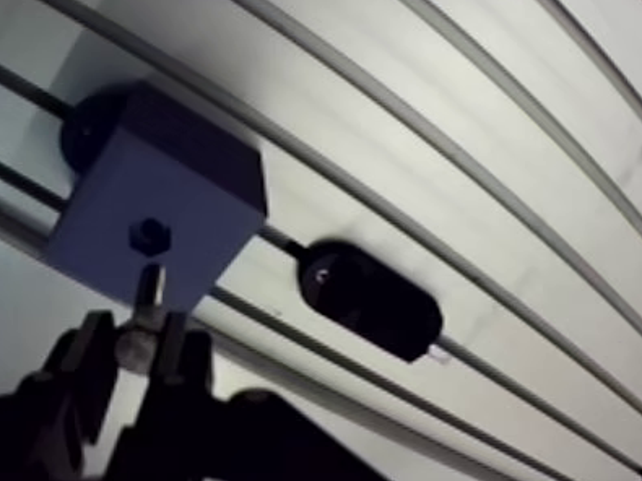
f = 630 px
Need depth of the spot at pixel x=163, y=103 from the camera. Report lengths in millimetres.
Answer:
288 mm
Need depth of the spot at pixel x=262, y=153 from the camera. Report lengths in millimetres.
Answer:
326 mm
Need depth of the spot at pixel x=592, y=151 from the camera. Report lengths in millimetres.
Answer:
350 mm
